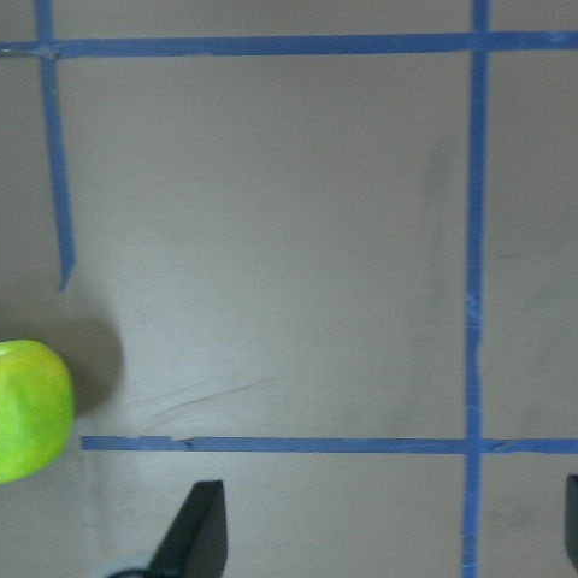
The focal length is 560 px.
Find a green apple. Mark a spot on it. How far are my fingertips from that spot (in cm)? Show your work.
Where the fingertips would meet: at (391, 492), depth ≈ 16.0 cm
Green apple: at (17, 385), depth ≈ 30.4 cm
Ahead = object depth - fingertip depth = 30.4 - 16.0 = 14.4 cm
Right of the fingertips ≈ -19.3 cm
Down from the fingertips ≈ -0.6 cm
Straight-line distance = sqrt(ahead^2 + right^2 + down^2) = sqrt(14.4^2 + (-19.3)^2 + (-0.6)^2) = 24.1 cm
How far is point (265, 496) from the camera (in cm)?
35.9
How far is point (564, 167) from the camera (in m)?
0.313
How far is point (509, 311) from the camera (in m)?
0.330
